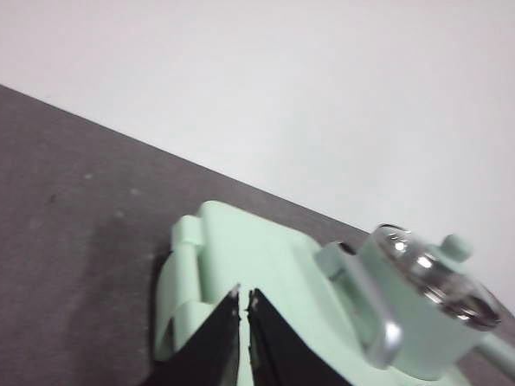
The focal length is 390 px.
What's the approach distance from the fingertips to the grill cover located at (254, 260)? Answer: 23.1 cm
